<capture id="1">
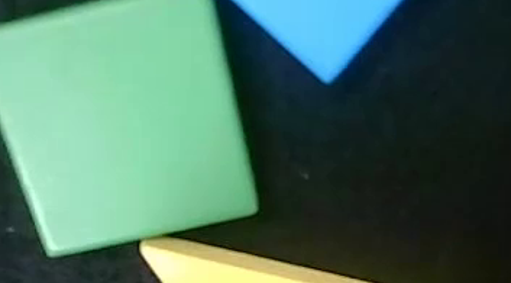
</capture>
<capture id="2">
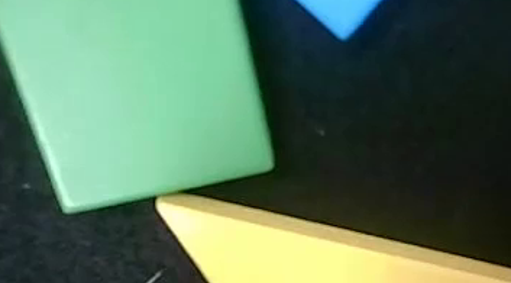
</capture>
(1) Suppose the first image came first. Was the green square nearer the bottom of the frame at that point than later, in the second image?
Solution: yes
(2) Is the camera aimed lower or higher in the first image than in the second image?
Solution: higher
